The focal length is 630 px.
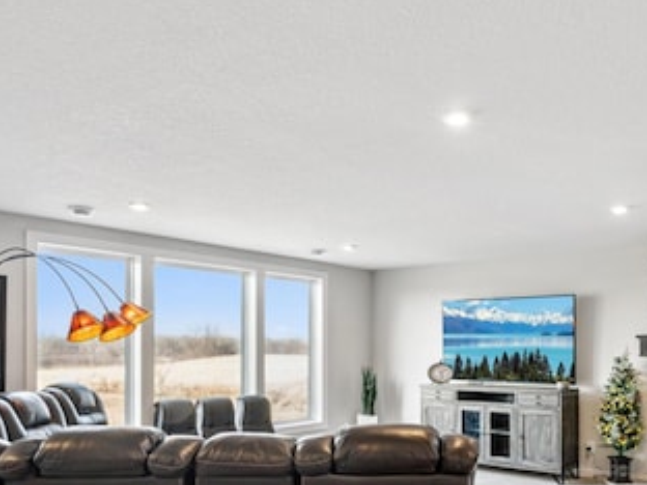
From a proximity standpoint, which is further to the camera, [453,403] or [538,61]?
[453,403]

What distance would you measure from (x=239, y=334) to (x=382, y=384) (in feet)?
7.44

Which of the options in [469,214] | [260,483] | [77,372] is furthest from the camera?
[77,372]

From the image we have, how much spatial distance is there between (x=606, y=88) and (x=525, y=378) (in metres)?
4.96

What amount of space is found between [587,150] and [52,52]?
8.44ft

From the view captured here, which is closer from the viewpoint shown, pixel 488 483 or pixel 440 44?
pixel 440 44

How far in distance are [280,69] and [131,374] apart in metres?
4.57

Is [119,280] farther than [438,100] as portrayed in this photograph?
Yes

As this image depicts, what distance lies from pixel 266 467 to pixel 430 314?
20.5 ft

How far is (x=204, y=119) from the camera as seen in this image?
10.7 feet

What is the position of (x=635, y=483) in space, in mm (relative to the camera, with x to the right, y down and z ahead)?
(3045, 2360, 5598)

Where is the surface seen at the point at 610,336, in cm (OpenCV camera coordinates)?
(308, 101, 631)

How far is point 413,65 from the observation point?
249 cm

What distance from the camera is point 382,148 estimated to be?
3530 millimetres

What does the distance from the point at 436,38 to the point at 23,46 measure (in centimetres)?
149

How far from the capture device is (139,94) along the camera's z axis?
117 inches

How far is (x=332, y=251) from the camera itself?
729 centimetres

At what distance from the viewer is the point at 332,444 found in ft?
7.09

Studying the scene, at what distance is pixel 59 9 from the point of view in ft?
7.45

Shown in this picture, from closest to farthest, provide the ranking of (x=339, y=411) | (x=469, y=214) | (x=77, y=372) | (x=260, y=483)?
1. (x=260, y=483)
2. (x=469, y=214)
3. (x=77, y=372)
4. (x=339, y=411)

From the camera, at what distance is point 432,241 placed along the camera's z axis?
6408 millimetres

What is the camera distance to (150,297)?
657cm

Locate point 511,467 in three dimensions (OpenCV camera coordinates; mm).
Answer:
(2043, 2452, 6464)
